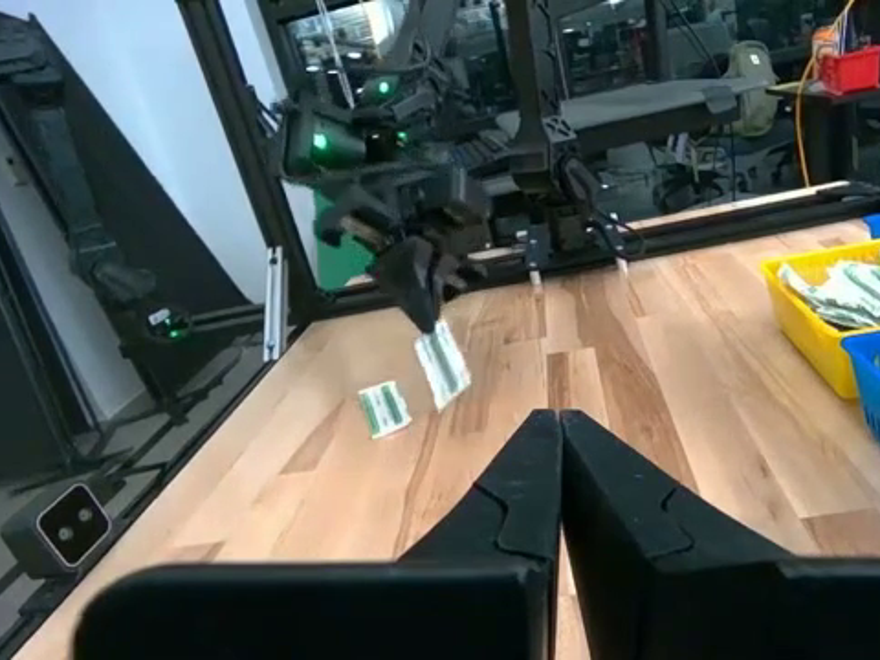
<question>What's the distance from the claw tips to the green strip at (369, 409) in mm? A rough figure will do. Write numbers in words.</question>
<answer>four hundred thirty millimetres</answer>
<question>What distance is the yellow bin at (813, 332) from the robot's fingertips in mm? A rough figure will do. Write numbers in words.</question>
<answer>three hundred forty-eight millimetres</answer>
